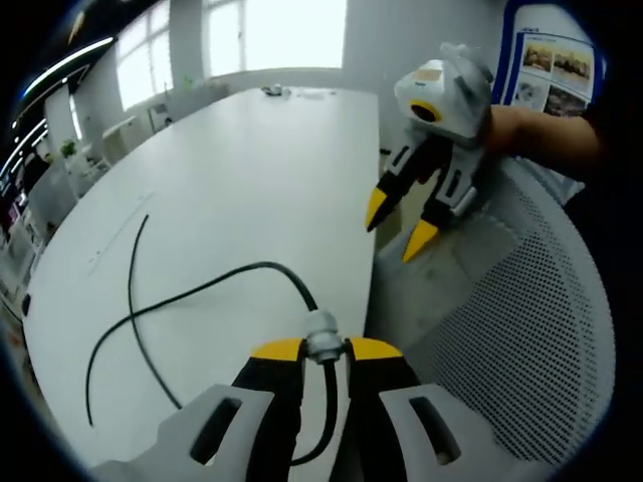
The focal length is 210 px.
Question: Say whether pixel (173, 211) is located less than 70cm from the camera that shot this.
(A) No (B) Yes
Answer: B

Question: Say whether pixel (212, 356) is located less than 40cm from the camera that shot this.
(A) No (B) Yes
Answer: B

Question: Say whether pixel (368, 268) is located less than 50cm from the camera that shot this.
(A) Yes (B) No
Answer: A

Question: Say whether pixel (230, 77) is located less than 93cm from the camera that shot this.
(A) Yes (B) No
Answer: B

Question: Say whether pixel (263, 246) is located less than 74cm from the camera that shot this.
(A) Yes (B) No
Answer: A

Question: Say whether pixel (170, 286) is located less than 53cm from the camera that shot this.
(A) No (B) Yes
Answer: B

